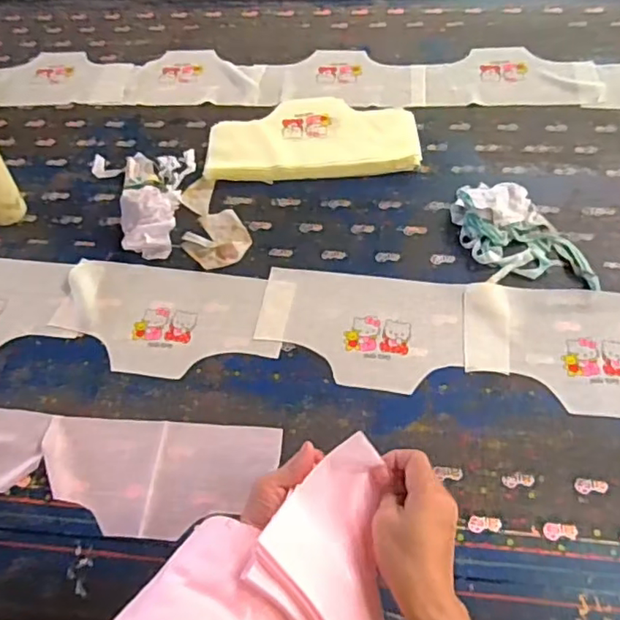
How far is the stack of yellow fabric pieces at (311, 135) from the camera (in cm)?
93.2
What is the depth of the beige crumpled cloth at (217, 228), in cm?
85.1
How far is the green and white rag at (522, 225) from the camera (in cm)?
78.2
